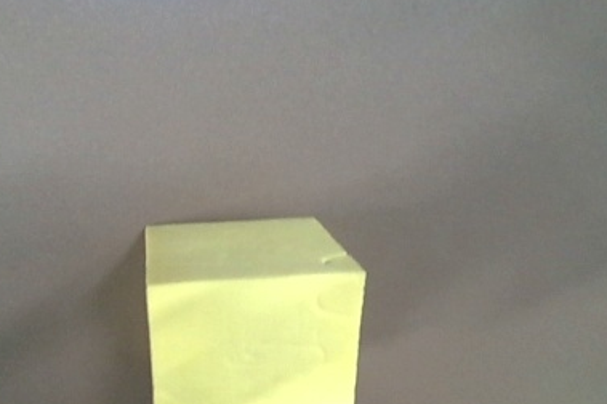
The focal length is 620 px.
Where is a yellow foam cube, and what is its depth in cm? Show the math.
Pixel: (255, 302)
Opposite edges: (151, 342), (359, 331)
Apparent span = √((359 − 151)² + (342 − 331)²) = 208 px
True span ≈ 6.1 cm
Depth = focal length × true span ÷ apparent span = 620 × 6.1 ÷ 208 = 18.2 cm
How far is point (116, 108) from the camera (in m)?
0.208
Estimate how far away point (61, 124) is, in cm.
20.7
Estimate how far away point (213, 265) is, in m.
0.184
